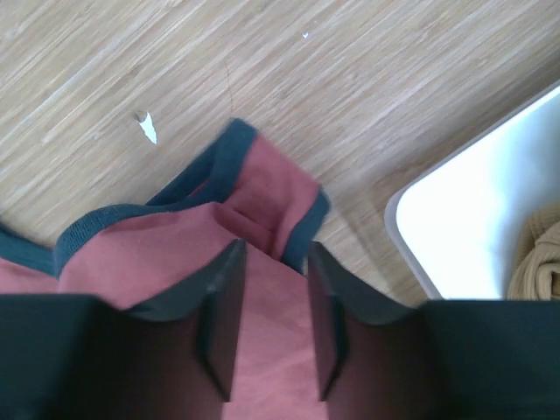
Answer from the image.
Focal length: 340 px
range to pixel (367, 80) ... 20.8 centimeters
more distant: pixel (474, 249) or pixel (113, 12) ... pixel (113, 12)
camera-to-pixel (86, 178) distance ... 22.9 centimeters
greater camera distance (pixel (515, 155), pixel (172, 336)) ... pixel (515, 155)
pixel (395, 108) depth estimate ... 20.7 centimeters
point-to-point distance pixel (515, 155)–pixel (172, 336) ... 18.6 centimeters
